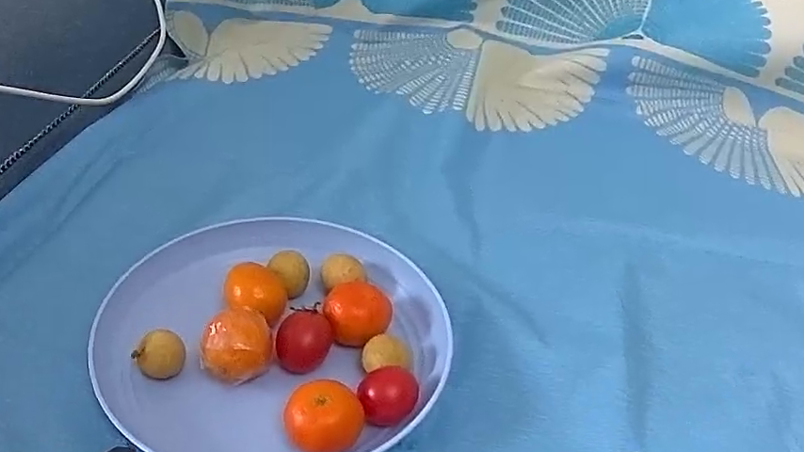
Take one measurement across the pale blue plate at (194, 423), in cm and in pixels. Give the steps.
Physical size ≈ 19.3 cm
Edge pixels: (88, 351), (452, 351)
Size in pixels = 452 − 88 = 364 px
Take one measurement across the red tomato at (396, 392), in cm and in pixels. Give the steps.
Physical size ≈ 2.9 cm
Edge pixels: (361, 404), (418, 386)
Size in pixels = √((418 − 361)² + (404 − 386)²) = 60 px
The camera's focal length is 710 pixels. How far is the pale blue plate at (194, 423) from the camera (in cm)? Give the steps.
Depth = focal length × physical size / size in pixels = 710 × 19.3 / 364 = 37.6 cm
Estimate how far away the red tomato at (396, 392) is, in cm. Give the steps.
Depth = focal length × physical size / size in pixels = 710 × 2.9 / 60 = 34.3 cm
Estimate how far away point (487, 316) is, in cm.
41.3
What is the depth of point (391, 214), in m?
0.483
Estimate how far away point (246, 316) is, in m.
0.362
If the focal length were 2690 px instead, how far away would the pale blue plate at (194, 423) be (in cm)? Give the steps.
Depth = focal length × physical size / size in pixels = 2690 × 19.3 / 364 = 142.6 cm
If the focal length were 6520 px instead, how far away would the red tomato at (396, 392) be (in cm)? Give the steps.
Depth = focal length × physical size / size in pixels = 6520 × 2.9 / 60 = 315.1 cm
